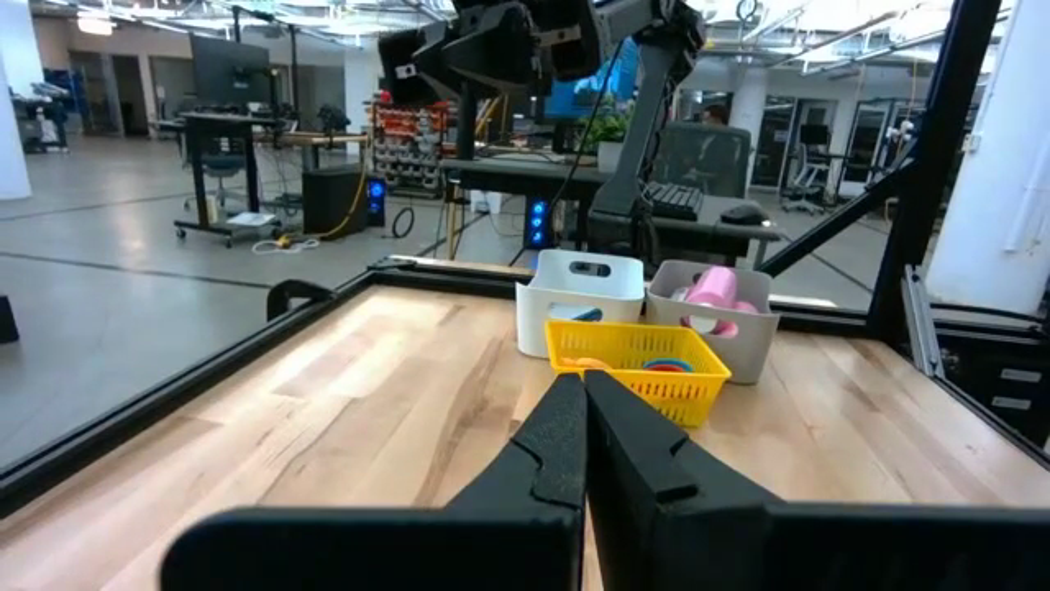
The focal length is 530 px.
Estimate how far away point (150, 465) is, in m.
0.366
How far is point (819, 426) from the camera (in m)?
0.484
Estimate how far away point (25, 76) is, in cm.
448.9
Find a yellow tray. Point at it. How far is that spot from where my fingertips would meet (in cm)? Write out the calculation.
Where the fingertips would meet: pixel (579, 393), depth ~ 11.0 cm
Yellow tray: pixel (625, 345), depth ~ 54.7 cm
Forward = object depth - fingertip depth = 54.7 - 11.0 = 43.7 cm
Right of the fingertips ~ 8.9 cm
Down from the fingertips ~ 2.7 cm
Total distance = sqrt(forward**2 + right**2 + down**2) = sqrt(43.7**2 + 8.9**2 + 2.7**2) = 44.7 cm
